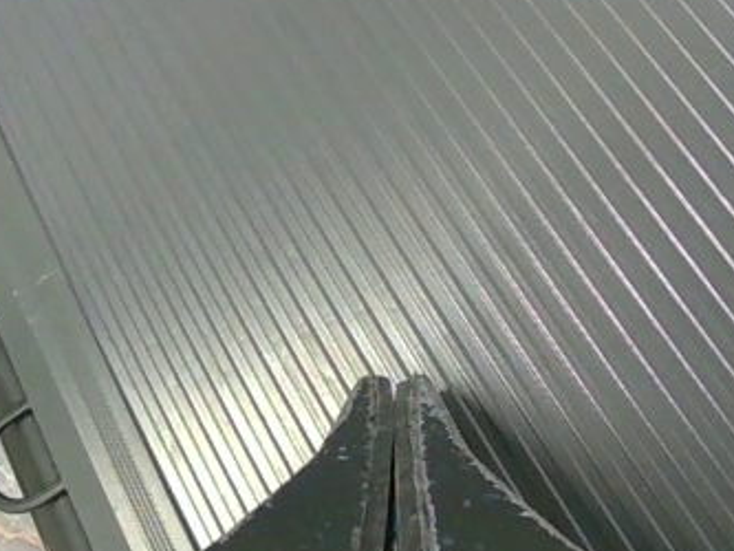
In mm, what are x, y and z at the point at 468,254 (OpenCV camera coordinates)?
(17, -3, 157)

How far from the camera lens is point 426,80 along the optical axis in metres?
0.168

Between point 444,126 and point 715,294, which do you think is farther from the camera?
point 444,126

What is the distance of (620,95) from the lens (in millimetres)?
157

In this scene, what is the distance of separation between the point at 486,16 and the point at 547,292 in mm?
51

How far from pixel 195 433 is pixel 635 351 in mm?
75

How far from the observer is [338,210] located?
0.166 metres

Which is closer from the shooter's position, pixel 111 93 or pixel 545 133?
pixel 545 133

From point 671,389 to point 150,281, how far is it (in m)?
0.092

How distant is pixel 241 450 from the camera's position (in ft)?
0.524

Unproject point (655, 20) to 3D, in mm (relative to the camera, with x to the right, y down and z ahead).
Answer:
(49, -43, 158)

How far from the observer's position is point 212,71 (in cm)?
18.1

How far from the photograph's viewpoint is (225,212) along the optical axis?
172 mm

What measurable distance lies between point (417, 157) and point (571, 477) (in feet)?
0.195

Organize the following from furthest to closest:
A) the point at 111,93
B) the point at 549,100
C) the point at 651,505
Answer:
the point at 111,93, the point at 549,100, the point at 651,505

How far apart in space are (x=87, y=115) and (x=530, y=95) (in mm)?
85

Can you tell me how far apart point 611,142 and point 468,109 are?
0.025 meters

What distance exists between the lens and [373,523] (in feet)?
0.291

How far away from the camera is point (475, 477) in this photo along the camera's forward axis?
0.100 m

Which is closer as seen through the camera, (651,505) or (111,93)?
(651,505)

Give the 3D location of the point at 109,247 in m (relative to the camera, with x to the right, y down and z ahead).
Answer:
(-0.047, -0.005, 0.177)

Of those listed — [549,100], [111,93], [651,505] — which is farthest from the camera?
[111,93]

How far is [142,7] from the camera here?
0.189 m
